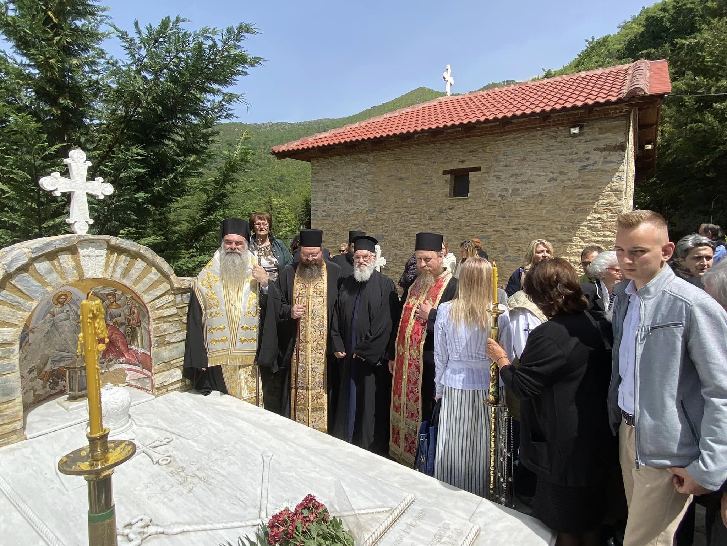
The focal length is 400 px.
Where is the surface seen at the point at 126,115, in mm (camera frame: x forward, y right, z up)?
(7105, -4217, 2798)

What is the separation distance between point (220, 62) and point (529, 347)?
757 centimetres

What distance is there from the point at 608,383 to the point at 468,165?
7.89 meters

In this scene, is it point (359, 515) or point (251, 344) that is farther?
point (251, 344)

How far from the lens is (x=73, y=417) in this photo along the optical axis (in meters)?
3.27

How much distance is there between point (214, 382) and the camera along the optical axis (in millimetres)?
3975

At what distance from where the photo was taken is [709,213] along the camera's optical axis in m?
16.6

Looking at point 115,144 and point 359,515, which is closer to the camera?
point 359,515

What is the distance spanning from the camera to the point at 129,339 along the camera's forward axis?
388cm

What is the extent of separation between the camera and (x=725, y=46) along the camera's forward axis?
14.7 meters

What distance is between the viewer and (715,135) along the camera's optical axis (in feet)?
45.5

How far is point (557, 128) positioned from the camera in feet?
26.7

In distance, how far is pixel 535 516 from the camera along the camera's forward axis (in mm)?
2182

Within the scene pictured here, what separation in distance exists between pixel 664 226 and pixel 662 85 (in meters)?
7.25

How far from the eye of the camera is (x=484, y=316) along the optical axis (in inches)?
106

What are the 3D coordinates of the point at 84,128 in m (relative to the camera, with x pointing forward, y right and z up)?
(7.43, -5.18, 2.68)

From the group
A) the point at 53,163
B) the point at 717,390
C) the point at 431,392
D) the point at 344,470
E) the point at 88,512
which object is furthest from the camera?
the point at 53,163

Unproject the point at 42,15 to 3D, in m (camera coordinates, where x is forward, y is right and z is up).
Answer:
(6.42, -5.15, 4.12)

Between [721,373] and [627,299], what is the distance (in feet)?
1.86

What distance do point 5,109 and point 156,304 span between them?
15.3 feet

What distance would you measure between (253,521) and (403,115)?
11.2m

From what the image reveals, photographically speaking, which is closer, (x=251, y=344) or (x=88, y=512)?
(x=88, y=512)

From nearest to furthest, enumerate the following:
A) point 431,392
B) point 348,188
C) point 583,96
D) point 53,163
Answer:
point 431,392 < point 53,163 < point 583,96 < point 348,188
